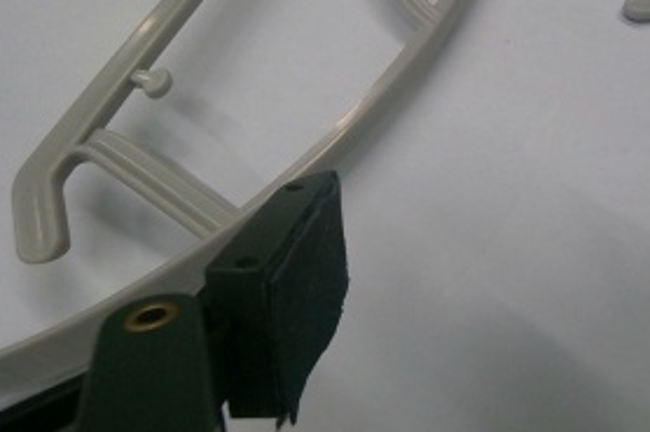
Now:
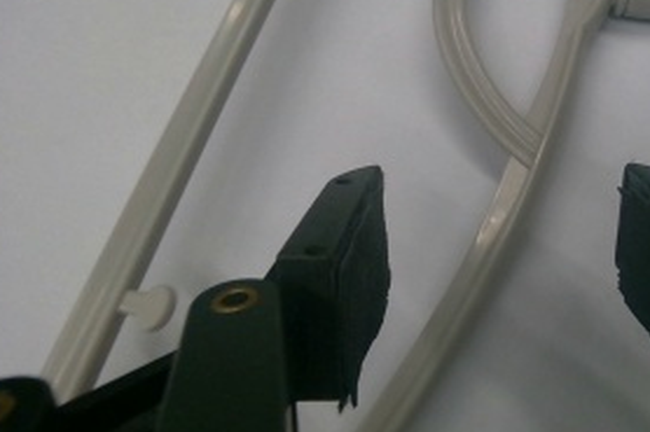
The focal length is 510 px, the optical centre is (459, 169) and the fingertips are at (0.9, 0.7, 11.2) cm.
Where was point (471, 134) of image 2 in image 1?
[394, 20]
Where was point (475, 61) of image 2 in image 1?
out of view
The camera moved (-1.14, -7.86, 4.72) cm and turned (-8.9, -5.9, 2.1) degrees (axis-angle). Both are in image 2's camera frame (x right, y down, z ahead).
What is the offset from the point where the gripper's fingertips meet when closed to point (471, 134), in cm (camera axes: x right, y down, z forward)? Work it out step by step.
Match in image 1: (394, 20)
Lens distortion: small
Without the rotation = (394, 20) rotated by (8.9, 5.9, -2.1) degrees = (437, -67)
Shift in y = -67 - 134 = -201 px
Pixels from centre = -67 - 169 = -236 px
Depth = (focal length * move down - pixels from centre * move ahead) / shift = (510 * (-7.86) - (-236) * 4.72) / (-201) = (-4008.6 - (-1113.92)) / (-201) = -2894.68 / (-201) = 14.4 cm
Right of the camera = (x - centre x) * depth / focal length = (471 - 459) * 14.4 / 510 = 0.3 cm
Down from the camera = (y - centre y) * depth / focal length = (134 - 169) * 14.4 / 510 = -1.0 cm
Offset = (right, down, depth) - fingertips = (0.3, -1.0, 14.4) - (0.9, 0.7, 11.2) = (-0.6, -1.7, 3.2) cm
Would closing now pinch that exact spot? no
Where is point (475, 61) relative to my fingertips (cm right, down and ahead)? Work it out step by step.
Match in image 1: out of view, so can't triangulate
Depth: about 15.0 cm
Right of the camera = (x - centre x) * depth / focal length = (475 - 459) * 15.0 / 510 = 0.5 cm
Down from the camera = (y - centre y) * depth / focal length = (61 - 169) * 15.0 / 510 = -3.2 cm
Offset = (right, down, depth) - fingertips = (0.5, -3.2, 15.0) - (0.9, 0.7, 11.2) = (-0.4, -3.9, 3.8) cm
Would closing now pinch that exact spot? no
